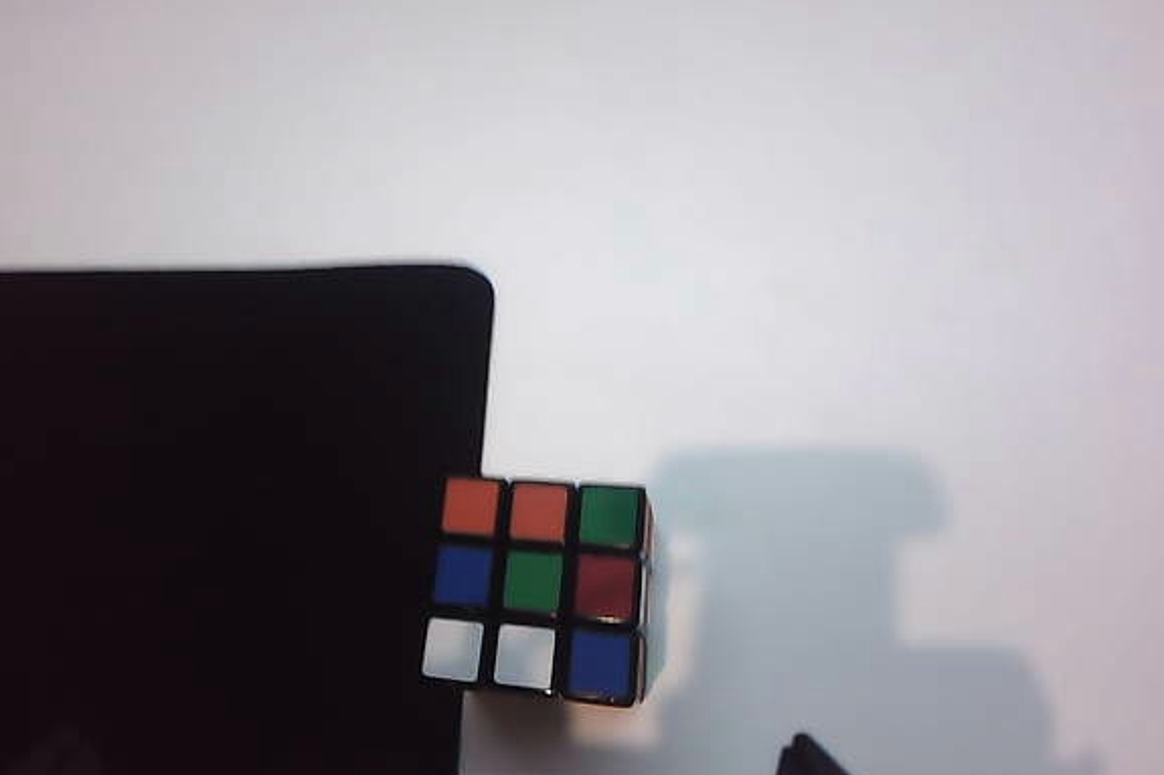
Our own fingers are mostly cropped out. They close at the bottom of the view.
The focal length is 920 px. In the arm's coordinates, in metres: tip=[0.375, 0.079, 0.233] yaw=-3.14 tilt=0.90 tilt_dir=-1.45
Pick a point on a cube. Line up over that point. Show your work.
Cube: at (537, 610)
Going straight down, the gripper lands at: (598, 752)
Gap right in the image: about -0.012 m
Gap up in the image: about 0.036 m
Image right, in the arm's axes = (cos(yaw), sin(yaw)) = (cos(-3.14), sin(-3.14)) = (-1.000, -0.002)
Image up, in the arm's axes = (-sin(yaw), cos(yaw)) = (0.002, -1.000)
Move = gap right * image right + gap up * image up = -0.012 * (-1.000, -0.002) + 0.036 * (0.002, -1.000) = (0.012, -0.036) m
Target = tip + move = (0.375, 0.079) + (0.012, -0.036) = (0.387, 0.043) m
Length of the move = sqrt(0.012^2 + (-0.036)^2) = 0.038 m
Lined up before moving (within 0.02 m)? 0.038 >= 0.02, so no
